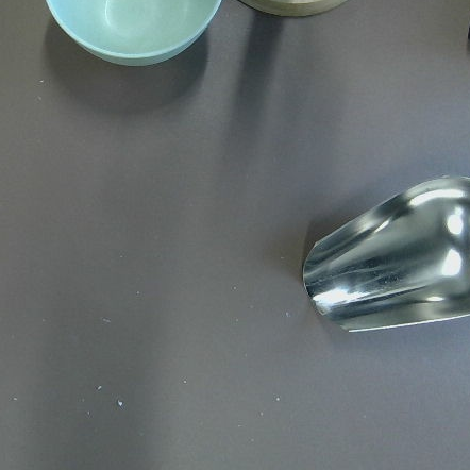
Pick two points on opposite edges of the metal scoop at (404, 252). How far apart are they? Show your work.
True span ~ 9.4 cm
Endpoints: (396, 195), (414, 323)
Span in the image = sqrt((414 - 396)**2 + (323 - 195)**2) = 129 px
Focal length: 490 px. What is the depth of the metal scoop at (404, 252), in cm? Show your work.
Distance = focal length * true span / span in the image = 490 * 9.4 / 129 = 35.7 cm
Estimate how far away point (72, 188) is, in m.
0.39
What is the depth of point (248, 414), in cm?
36.7
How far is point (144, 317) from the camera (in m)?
0.38
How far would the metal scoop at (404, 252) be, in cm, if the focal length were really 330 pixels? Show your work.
Distance = focal length * true span / span in the image = 330 * 9.4 / 129 = 24.0 cm
